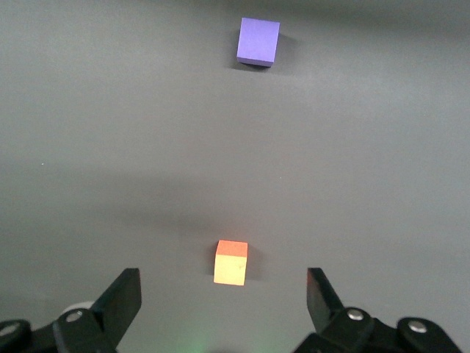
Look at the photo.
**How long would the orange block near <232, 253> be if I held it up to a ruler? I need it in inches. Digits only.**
3.3

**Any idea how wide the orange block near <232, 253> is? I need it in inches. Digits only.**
2.4

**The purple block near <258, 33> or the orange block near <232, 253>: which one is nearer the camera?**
purple block

